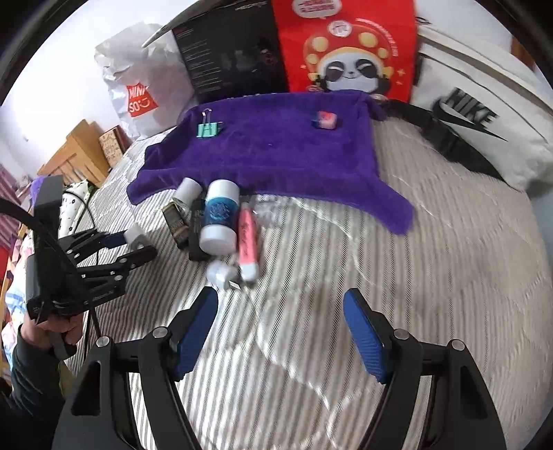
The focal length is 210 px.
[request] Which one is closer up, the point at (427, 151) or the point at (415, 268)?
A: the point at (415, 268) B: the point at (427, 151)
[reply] A
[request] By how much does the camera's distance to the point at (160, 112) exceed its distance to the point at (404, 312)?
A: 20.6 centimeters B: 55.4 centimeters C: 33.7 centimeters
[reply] A
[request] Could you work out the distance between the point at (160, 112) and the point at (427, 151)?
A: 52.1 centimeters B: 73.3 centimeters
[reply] A
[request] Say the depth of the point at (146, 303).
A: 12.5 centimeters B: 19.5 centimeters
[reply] B
